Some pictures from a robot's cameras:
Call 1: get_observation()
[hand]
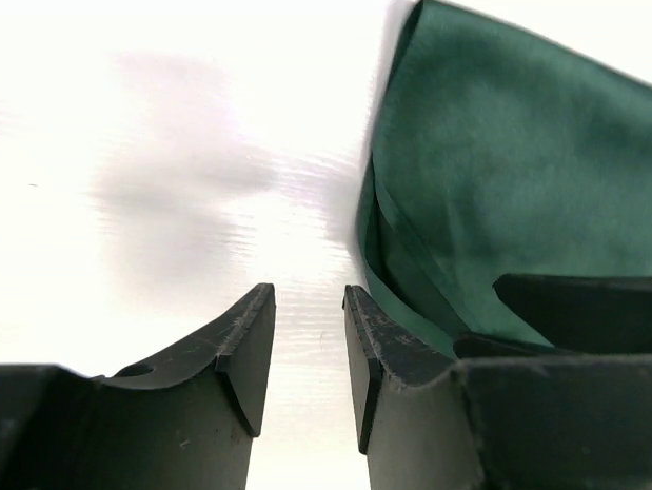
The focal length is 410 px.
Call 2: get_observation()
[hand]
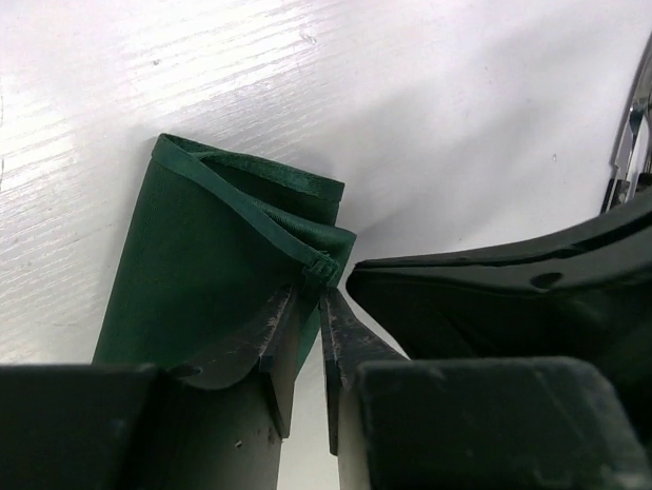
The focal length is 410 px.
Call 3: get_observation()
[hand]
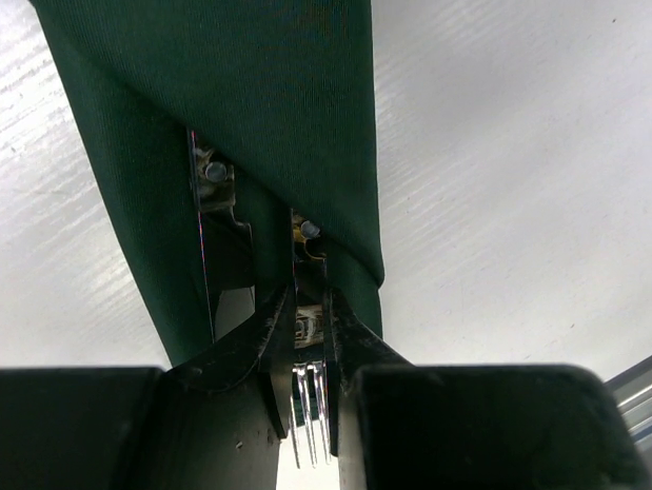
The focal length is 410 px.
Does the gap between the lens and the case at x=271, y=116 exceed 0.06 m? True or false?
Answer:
True
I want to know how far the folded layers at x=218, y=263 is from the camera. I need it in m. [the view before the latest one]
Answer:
Around 0.16 m
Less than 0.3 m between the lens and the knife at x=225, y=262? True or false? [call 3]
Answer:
True
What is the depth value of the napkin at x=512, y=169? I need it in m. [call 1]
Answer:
Around 0.24 m
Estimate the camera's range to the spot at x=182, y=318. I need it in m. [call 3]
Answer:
Around 0.14 m
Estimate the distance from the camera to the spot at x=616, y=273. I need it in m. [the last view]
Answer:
Around 0.22 m
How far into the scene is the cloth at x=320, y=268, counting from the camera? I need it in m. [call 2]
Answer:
Around 0.16 m
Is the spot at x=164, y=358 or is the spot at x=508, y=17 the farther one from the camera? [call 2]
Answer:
The spot at x=508, y=17
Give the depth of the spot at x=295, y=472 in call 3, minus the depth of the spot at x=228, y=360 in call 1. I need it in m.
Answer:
0.15 m
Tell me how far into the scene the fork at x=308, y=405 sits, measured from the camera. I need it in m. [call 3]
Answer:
Around 0.17 m
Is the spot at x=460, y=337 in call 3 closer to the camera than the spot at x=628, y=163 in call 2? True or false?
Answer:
True
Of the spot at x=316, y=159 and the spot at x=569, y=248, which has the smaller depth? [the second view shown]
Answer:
The spot at x=569, y=248
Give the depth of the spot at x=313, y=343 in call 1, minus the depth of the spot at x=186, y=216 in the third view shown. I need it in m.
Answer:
0.11 m
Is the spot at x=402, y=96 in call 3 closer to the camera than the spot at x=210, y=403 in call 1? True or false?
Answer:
False
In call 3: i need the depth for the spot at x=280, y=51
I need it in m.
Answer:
Around 0.11 m
